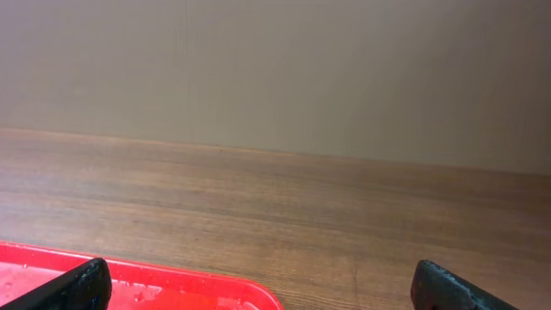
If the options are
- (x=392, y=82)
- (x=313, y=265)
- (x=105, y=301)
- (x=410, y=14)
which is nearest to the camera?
(x=105, y=301)

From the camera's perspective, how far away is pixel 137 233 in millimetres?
378

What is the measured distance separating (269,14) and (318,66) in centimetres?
12.1

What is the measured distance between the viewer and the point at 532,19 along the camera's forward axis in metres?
0.506

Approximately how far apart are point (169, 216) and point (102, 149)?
0.277 metres

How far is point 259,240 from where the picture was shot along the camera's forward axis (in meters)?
0.385

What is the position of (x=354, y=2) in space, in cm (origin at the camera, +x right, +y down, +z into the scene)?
(12.8, -24.7, 51.5)

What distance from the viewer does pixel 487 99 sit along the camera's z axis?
1.836 ft

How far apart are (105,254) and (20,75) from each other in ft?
1.653

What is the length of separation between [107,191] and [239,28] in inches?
13.54

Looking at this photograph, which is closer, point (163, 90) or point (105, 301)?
point (105, 301)

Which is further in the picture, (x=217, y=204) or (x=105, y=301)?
(x=217, y=204)

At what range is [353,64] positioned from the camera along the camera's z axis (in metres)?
0.554

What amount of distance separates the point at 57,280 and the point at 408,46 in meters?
0.578

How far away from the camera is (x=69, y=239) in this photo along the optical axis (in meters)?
0.361

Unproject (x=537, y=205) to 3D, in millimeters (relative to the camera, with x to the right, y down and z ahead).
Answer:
(406, 79, 500)

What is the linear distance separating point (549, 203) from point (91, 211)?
686mm

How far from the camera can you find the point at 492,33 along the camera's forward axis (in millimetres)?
518

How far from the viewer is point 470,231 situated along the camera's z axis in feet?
1.414

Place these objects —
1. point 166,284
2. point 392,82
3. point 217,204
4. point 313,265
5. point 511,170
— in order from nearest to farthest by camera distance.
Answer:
point 166,284 → point 313,265 → point 217,204 → point 392,82 → point 511,170

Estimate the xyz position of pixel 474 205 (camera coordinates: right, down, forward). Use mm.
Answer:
(303, 78, 488)

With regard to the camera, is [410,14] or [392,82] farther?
[392,82]

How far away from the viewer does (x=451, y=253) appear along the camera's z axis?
1.271 ft
